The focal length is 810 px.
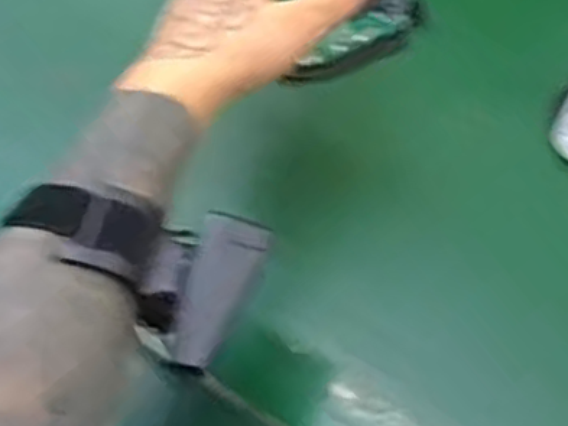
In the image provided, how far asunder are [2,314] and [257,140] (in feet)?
0.829

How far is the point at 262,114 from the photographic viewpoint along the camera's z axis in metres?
0.554

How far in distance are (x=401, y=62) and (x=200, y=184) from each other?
0.519 feet

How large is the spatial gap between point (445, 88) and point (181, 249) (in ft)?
0.808

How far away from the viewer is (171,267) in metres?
0.372

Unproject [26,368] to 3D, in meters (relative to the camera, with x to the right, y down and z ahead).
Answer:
(-0.085, 0.053, 0.312)

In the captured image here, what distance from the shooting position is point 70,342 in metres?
0.326

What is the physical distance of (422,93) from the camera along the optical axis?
0.544 metres

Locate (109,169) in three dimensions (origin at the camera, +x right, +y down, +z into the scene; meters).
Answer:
(-0.068, -0.019, 0.361)

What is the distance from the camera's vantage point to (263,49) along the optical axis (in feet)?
1.332

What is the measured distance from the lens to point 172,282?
0.369 m

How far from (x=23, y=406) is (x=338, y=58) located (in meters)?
0.334

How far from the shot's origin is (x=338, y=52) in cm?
56.1

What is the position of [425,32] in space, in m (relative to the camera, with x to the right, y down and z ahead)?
(0.100, -0.128, 0.561)

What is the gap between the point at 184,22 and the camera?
1.342ft

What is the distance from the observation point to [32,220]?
352 mm
